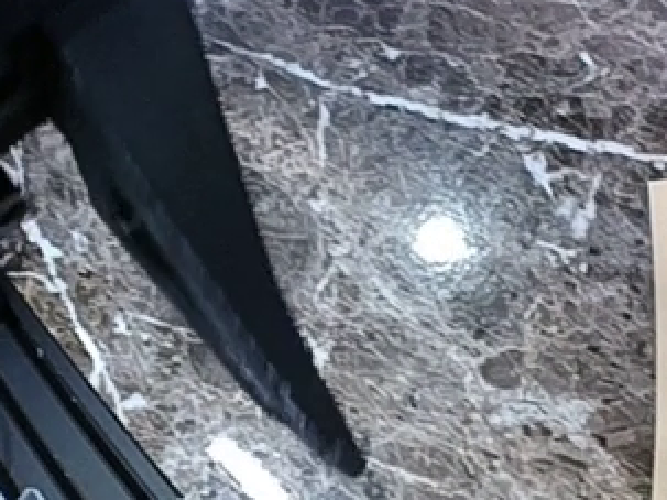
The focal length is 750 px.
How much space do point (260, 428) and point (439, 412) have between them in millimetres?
77

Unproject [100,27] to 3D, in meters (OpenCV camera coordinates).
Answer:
(-0.029, -0.028, 0.089)

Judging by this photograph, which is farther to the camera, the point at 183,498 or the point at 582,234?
the point at 183,498

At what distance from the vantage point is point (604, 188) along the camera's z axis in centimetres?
29.2

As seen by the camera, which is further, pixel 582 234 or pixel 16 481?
pixel 16 481

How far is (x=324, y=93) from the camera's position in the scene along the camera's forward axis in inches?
14.22

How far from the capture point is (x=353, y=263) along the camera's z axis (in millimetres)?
326

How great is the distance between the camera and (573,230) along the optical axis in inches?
11.49

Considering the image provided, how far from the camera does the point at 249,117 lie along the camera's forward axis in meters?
0.376

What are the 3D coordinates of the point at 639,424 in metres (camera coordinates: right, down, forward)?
(0.113, 0.064, 0.258)

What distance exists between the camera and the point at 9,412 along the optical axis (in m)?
0.370

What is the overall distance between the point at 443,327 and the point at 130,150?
0.737 feet

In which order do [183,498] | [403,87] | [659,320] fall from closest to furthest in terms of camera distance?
[659,320]
[183,498]
[403,87]

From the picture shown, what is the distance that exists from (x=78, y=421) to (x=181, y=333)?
71mm

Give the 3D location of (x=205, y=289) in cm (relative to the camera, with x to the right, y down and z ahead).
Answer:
(-1.7, 0.5, 10.1)

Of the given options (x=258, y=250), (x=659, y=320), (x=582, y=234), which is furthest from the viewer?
(x=582, y=234)

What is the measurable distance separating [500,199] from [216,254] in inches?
8.99

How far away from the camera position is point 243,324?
9.9 centimetres

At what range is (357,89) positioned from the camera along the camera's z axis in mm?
355

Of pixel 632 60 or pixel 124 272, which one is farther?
pixel 124 272

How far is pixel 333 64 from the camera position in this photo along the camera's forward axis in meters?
0.366

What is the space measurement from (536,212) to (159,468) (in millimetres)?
197

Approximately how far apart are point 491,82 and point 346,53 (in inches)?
3.06
